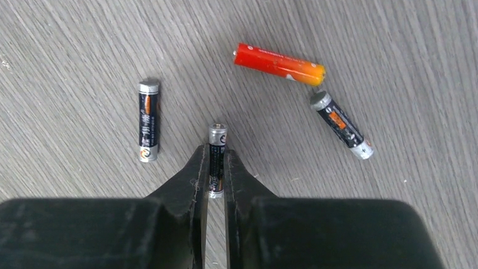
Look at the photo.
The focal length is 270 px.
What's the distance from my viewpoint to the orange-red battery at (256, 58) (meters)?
About 0.125 m.

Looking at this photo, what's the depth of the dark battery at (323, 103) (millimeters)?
About 131 mm.

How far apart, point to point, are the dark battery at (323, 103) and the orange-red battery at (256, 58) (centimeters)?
About 3.9 cm.

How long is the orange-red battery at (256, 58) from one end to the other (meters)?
About 0.043 m.

